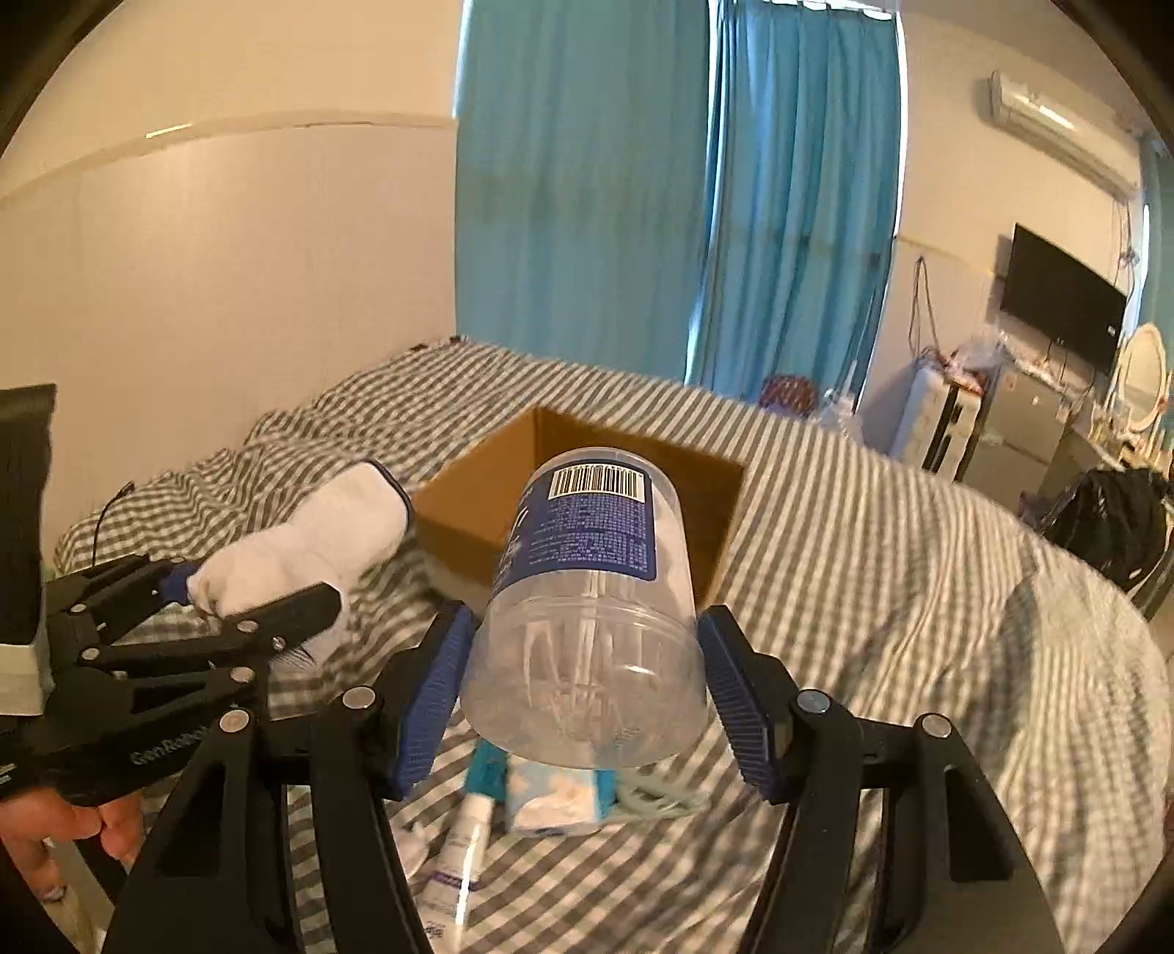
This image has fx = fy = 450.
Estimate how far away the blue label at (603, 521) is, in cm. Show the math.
Actual span ≈ 4.1 cm
Endpoints: (512, 530), (653, 517)
Apparent span = √((653 - 512)² + (530 - 517)²) = 142 px
Depth = focal length × actual span / apparent span = 450 × 4.1 / 142 = 13.0 cm
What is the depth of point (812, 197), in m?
1.59
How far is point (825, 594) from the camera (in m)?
0.37
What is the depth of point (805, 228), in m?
1.69
